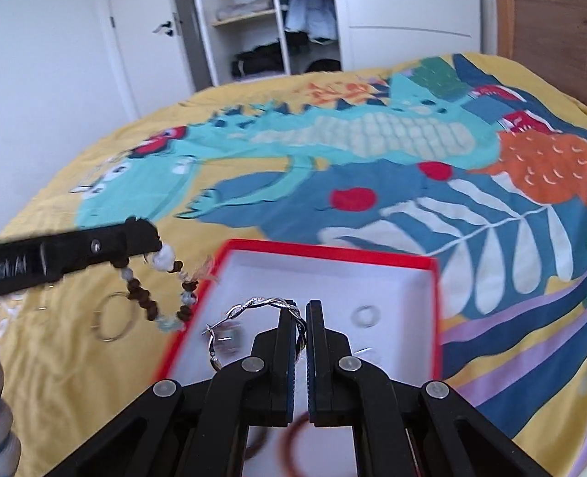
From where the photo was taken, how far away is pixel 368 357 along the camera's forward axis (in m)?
0.210

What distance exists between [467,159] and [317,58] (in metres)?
1.591

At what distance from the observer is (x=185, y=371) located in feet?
0.719

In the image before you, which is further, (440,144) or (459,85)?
(459,85)

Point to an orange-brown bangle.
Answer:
(321, 458)

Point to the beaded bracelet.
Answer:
(157,295)

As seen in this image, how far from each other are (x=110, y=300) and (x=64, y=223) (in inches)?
13.25

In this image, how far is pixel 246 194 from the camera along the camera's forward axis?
0.406m

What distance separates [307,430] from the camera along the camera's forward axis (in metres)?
0.172

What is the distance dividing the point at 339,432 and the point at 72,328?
1.124 feet

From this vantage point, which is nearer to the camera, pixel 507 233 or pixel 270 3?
pixel 507 233

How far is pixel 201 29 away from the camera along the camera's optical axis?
3.549 feet

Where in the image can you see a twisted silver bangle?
(260,302)

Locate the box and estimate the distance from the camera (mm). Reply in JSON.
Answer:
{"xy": [331, 252], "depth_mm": 254}

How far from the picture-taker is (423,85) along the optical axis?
68.3 cm

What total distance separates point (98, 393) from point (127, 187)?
0.436m

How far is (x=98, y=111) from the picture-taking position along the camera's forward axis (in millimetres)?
1687

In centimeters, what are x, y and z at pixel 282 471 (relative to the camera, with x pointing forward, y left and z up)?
(15.3, 0.9, -16.9)

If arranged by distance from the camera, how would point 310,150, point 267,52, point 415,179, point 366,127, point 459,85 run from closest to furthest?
point 415,179, point 310,150, point 366,127, point 459,85, point 267,52

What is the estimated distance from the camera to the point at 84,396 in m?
0.205

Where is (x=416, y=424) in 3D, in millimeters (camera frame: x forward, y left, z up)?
(61, -34, -53)
